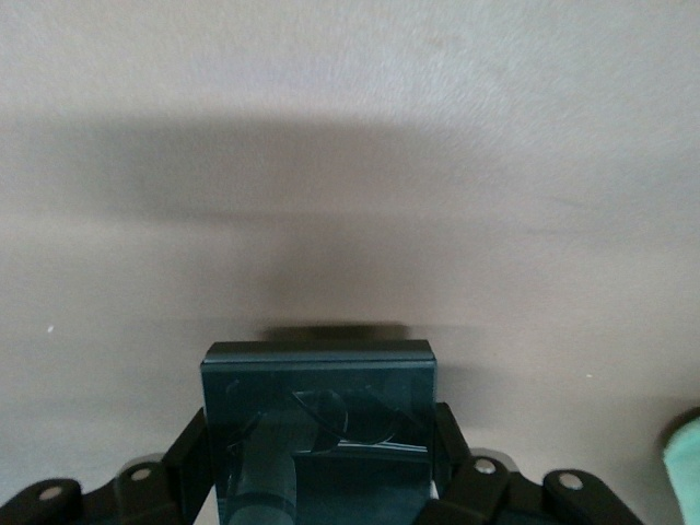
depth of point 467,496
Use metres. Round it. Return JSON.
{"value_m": 0.09}

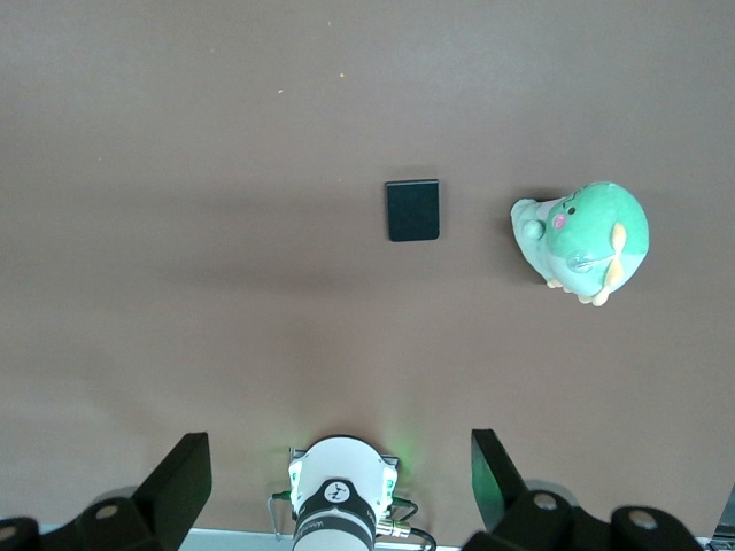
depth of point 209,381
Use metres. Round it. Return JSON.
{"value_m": 0.73}

